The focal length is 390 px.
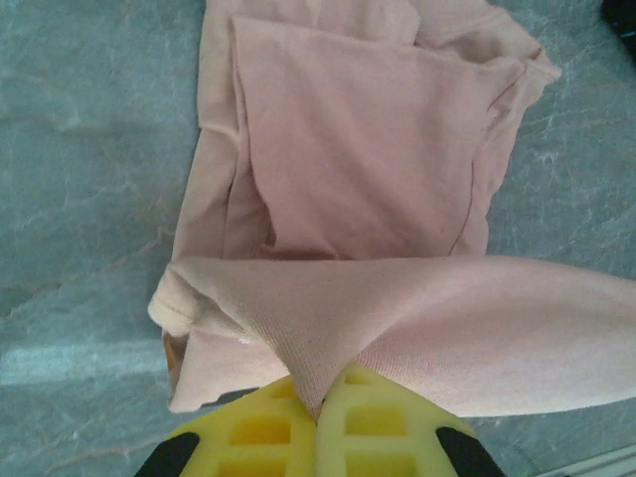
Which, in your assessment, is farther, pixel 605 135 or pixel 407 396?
pixel 605 135

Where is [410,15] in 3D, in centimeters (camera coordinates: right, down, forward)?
(5.9, -13.6, 23.5)

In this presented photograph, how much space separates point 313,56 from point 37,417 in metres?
0.243

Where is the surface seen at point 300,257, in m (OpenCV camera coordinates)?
(-0.007, 0.011, 0.227)

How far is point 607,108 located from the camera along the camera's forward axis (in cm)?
35.3

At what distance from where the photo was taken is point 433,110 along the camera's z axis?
0.806 ft

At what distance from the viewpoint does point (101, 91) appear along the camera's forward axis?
18.6 centimetres

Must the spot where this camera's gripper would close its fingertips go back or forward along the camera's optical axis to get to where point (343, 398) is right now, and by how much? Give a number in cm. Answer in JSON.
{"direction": "back", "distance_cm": 2.0}

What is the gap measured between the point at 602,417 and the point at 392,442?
56.3 cm

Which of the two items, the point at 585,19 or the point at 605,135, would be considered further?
the point at 605,135

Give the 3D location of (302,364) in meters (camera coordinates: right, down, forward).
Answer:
(-0.002, 0.025, 0.080)

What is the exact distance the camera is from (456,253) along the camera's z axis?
275mm

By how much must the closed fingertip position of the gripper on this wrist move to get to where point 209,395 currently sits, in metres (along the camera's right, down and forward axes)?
(-0.052, 0.041, 0.095)

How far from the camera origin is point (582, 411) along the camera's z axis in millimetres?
446

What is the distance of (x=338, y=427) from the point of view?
0.064 m

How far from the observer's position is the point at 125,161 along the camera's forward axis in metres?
0.195

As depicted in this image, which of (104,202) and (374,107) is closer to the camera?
(104,202)

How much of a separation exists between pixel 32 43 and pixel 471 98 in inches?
9.47

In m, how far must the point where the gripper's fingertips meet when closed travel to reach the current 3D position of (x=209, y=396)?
0.116

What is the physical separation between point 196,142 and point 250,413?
16.8cm

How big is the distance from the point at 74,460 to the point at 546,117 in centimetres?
40.9

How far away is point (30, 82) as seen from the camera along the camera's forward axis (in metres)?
0.174

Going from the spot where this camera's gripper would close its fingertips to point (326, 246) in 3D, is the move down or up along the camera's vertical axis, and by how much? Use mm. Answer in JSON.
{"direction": "up", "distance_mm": 30}

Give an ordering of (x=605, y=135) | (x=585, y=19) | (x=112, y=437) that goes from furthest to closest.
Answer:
(x=605, y=135) > (x=585, y=19) > (x=112, y=437)

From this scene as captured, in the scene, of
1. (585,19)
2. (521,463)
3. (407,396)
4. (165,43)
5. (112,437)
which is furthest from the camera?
(521,463)

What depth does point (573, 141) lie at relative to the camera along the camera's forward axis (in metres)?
0.342

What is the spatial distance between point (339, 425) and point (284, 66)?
19.4 cm
